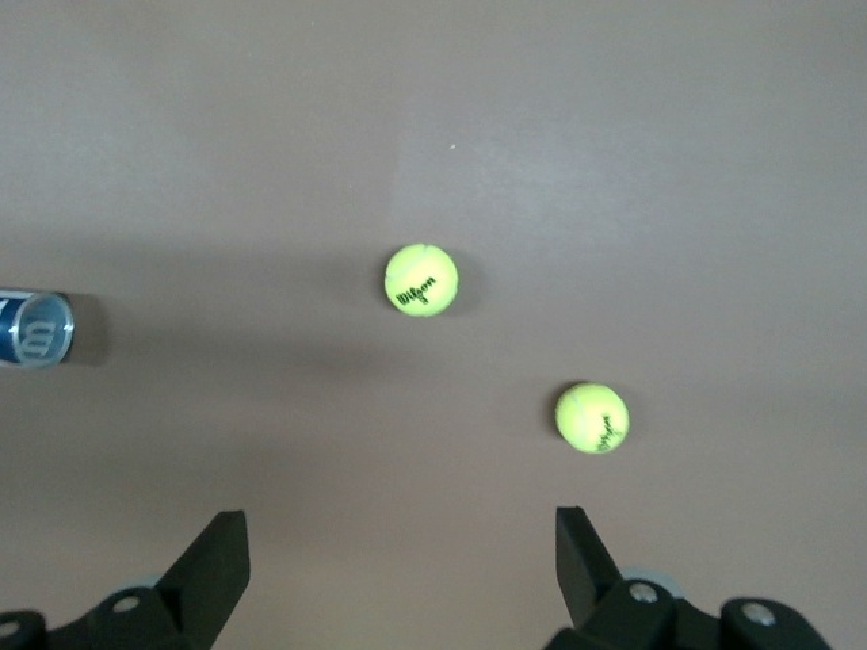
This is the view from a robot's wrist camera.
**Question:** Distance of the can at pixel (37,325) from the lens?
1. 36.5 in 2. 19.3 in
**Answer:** 2. 19.3 in

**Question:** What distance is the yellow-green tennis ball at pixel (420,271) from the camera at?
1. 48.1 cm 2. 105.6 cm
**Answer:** 1. 48.1 cm

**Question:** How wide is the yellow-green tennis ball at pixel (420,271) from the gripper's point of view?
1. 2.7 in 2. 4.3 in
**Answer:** 1. 2.7 in

